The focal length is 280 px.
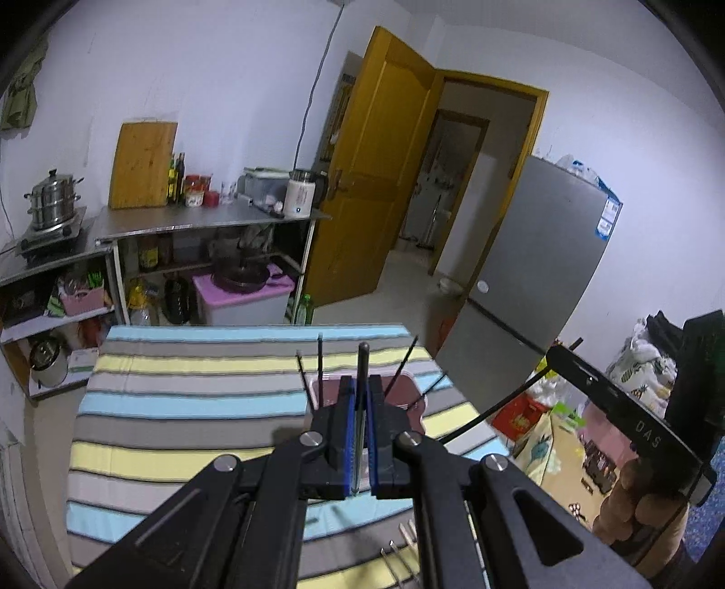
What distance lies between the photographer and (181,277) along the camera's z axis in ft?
4.442

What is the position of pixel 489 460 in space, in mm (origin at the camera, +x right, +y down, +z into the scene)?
(37, 42, 64)

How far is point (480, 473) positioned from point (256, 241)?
1.689 m

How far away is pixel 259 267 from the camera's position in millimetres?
1434

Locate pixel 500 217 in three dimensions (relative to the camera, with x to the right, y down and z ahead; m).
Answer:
(0.884, -0.588, 1.517)

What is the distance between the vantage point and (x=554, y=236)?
931 mm

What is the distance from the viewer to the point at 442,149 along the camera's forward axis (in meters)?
3.299

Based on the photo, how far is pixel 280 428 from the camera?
0.396 metres

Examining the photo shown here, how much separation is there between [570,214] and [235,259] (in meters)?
1.644

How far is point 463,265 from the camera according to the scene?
297.0cm

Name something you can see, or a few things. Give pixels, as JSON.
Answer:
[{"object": "pinkish plastic holder box", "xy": [399, 385]}, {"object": "dark rounded handle", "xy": [363, 362]}]

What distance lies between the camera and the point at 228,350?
511mm

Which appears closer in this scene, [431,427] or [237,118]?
[431,427]

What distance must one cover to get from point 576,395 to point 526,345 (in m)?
0.622

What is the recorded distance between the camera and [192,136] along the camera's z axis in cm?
102.8

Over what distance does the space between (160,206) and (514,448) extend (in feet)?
7.309

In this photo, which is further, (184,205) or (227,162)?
(227,162)

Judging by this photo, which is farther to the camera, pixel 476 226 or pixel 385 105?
pixel 476 226
